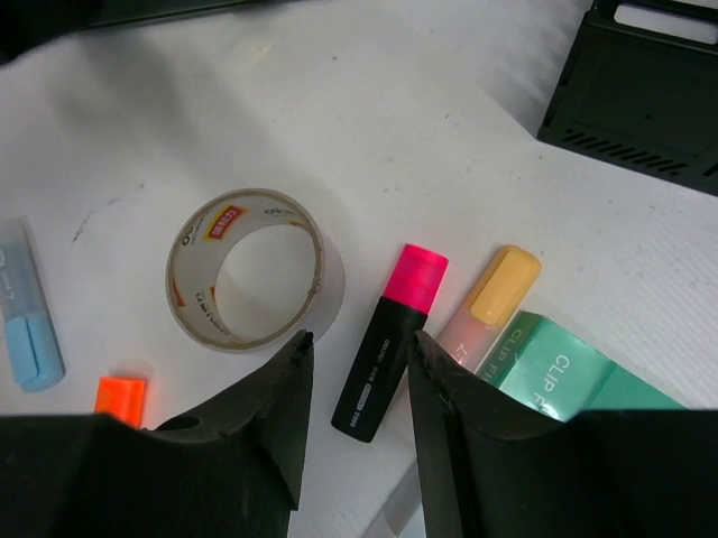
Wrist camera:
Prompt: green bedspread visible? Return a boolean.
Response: false

Prompt: At which pixel can you see a pink-capped highlighter, and how far away, in centimeters? It may not be in the frame, in which case answer 'n/a'.
Response: (415, 275), 23.2 cm

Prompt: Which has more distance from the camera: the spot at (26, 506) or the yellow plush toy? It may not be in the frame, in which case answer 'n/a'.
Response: n/a

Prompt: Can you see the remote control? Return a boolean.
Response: false

